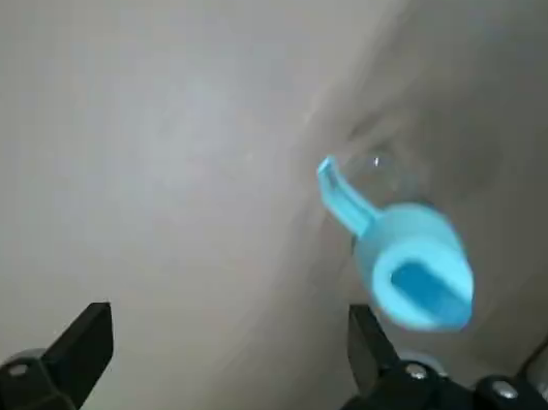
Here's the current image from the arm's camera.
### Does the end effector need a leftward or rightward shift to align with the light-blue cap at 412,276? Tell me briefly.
Right for the light-blue cap at 412,276.

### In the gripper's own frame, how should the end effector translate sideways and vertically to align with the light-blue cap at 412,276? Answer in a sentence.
The gripper should go 11 cm right and 2 cm down.

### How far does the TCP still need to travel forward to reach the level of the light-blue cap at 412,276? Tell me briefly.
Around 10 cm forward.

